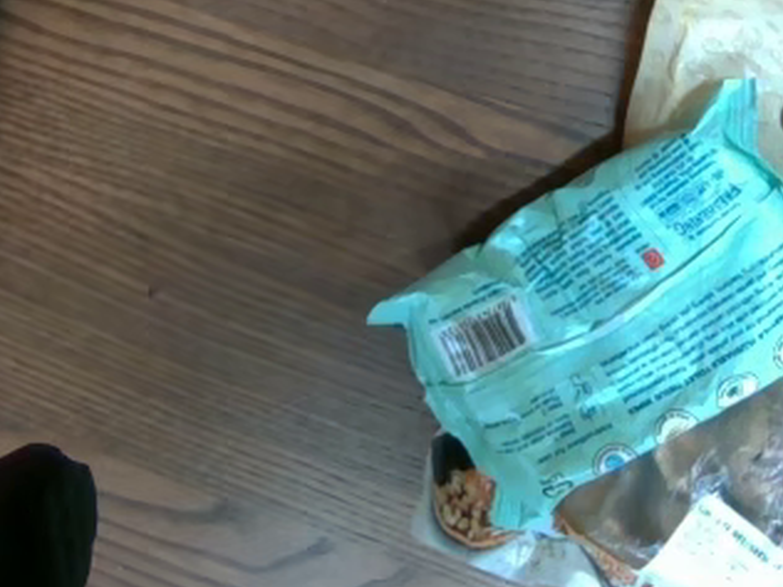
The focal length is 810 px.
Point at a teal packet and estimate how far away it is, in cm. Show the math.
Pixel: (660, 286)
Endpoints: (555, 193), (697, 422)
Apparent size = sqrt((697 - 555)**2 + (422 - 193)**2) = 269 px
Physical size ~ 7.4 cm
Distance = focal length * physical size / apparent size = 810 * 7.4 / 269 = 22.3 cm
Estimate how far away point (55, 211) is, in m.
0.281
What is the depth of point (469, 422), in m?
0.232
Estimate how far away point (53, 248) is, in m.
0.284
